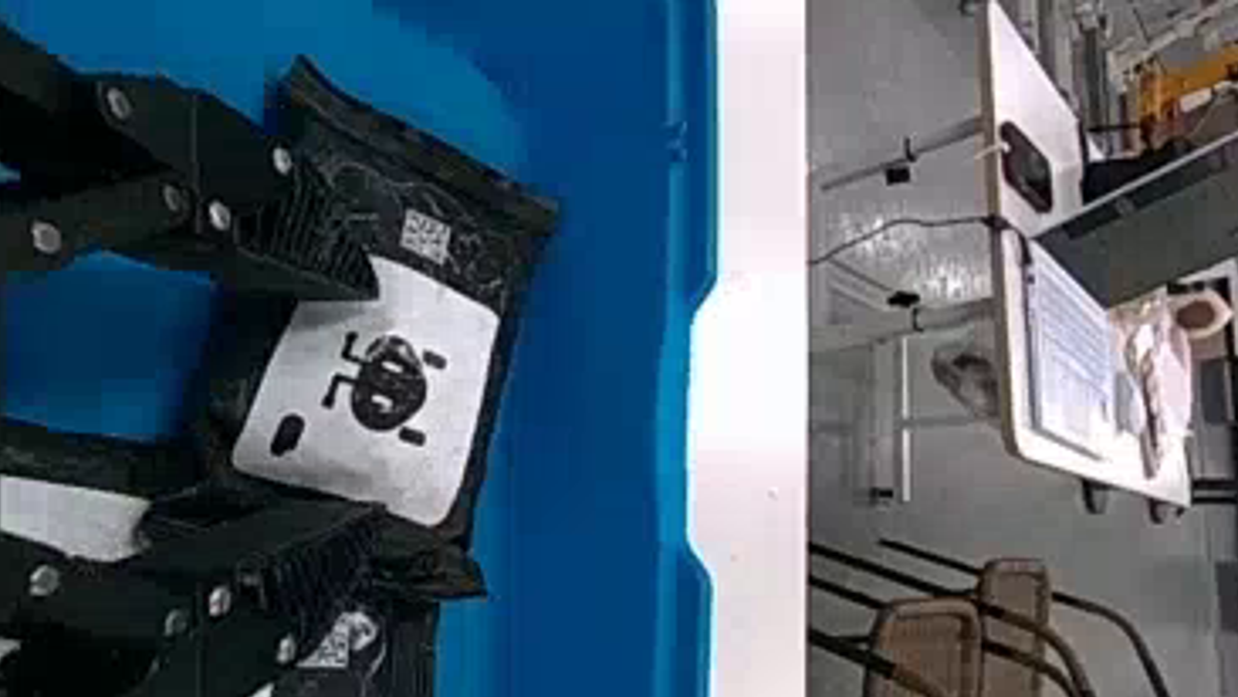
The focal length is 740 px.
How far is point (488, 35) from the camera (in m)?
0.251
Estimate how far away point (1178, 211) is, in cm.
90.0
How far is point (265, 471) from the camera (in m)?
0.185
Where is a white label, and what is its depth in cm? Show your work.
Pixel: (360, 428)
Endpoints: (274, 351), (476, 419)
Span in the image = √((476 − 274)² + (419 − 351)²) = 213 px
Real span ≈ 6.1 cm
Distance from the camera = focal length × real span ÷ span in the image = 740 × 6.1 ÷ 213 = 21.2 cm
